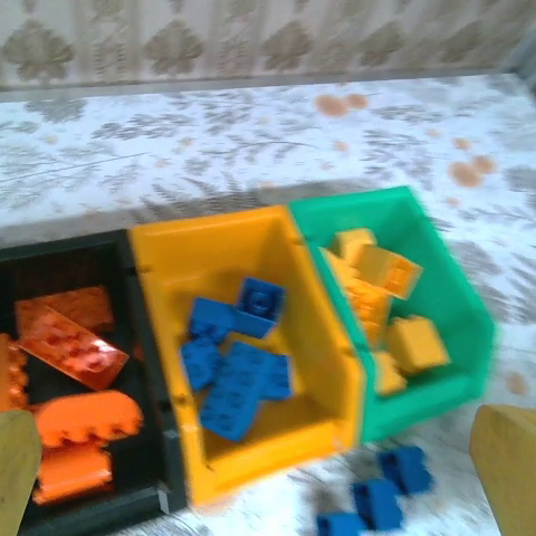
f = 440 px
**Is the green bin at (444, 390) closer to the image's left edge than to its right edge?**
no

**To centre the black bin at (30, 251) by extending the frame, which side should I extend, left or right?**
left

